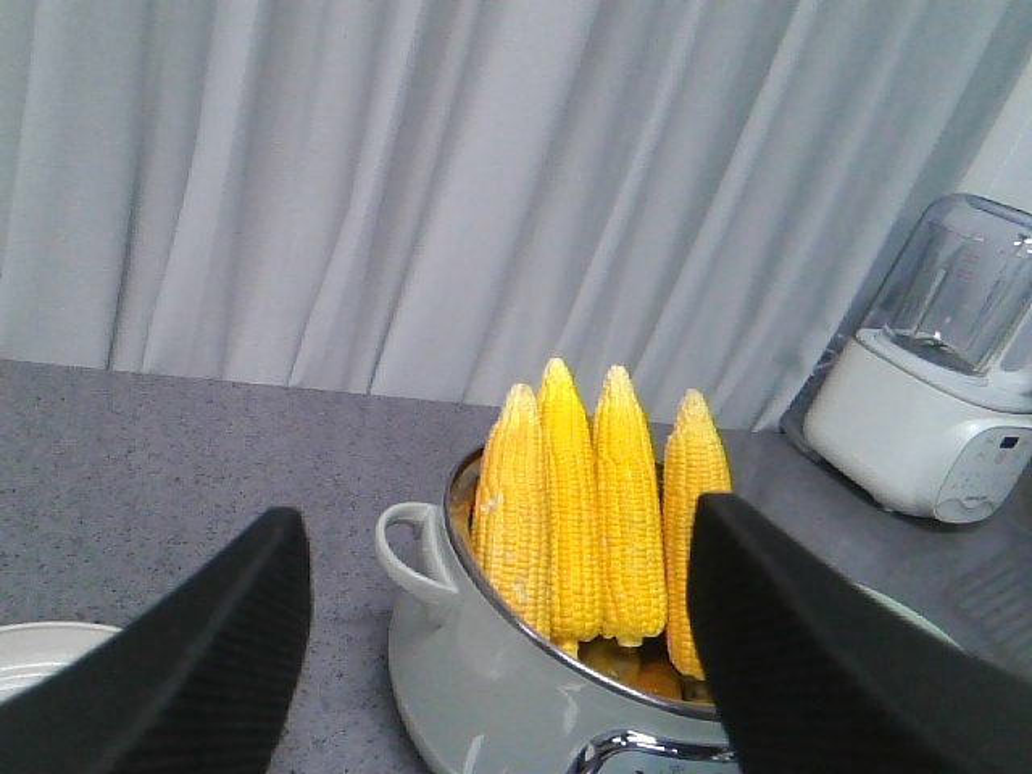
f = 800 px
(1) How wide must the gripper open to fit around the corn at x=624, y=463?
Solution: about 3.9 centimeters
